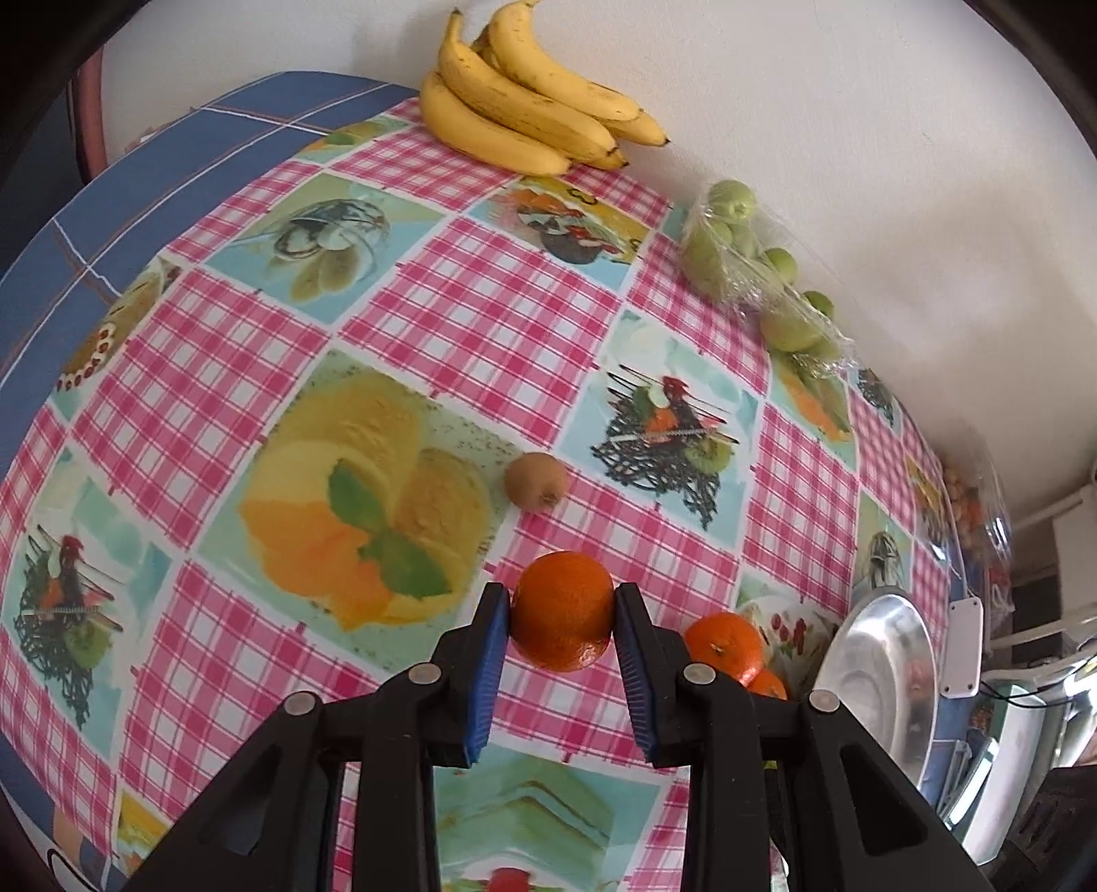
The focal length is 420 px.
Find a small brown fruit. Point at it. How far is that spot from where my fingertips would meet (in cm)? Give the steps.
Where the fingertips would meet: at (555, 593), depth ~ 13.1 cm
Small brown fruit: at (535, 481), depth ~ 16.9 cm
Ahead = object depth - fingertip depth = 16.9 - 13.1 = 3.8 cm
Right of the fingertips ~ -0.8 cm
Down from the fingertips ~ -3.6 cm
Distance = sqrt(ahead**2 + right**2 + down**2) = sqrt(3.8**2 + (-0.8)**2 + (-3.6)**2) = 5.3 cm
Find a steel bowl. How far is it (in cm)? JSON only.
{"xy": [877, 664], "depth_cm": 24.1}
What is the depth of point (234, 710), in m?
0.112
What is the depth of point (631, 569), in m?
0.195
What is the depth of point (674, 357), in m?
0.252
